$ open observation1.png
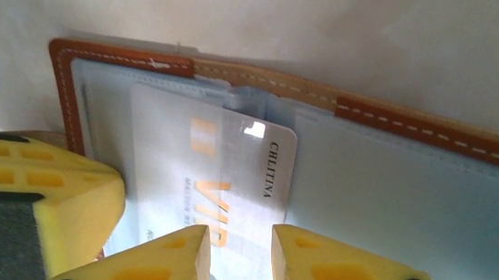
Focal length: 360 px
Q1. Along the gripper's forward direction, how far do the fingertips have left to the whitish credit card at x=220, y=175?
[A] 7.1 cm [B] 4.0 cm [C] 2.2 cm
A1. [C]

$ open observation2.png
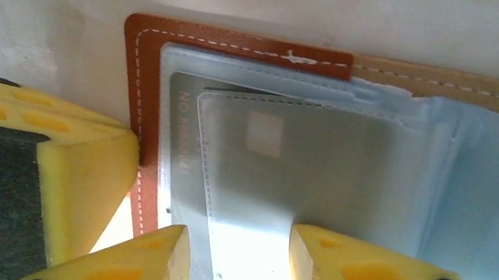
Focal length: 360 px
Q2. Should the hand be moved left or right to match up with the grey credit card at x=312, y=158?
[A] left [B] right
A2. [B]

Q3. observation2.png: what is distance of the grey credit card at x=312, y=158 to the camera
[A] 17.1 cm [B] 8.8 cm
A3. [B]

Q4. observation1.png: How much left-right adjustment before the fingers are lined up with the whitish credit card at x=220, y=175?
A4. Left: 0.6 cm.

